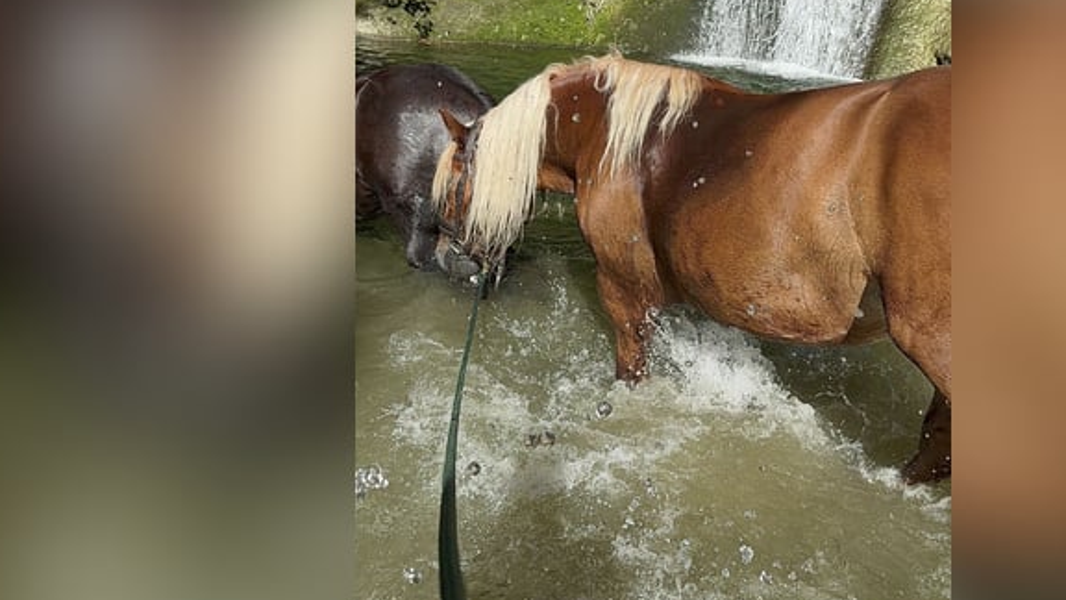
Q: How far off is the chestnut horse near (733, 204) from whoever took this picture, in feet?
A: Somewhere near 9.7 feet.
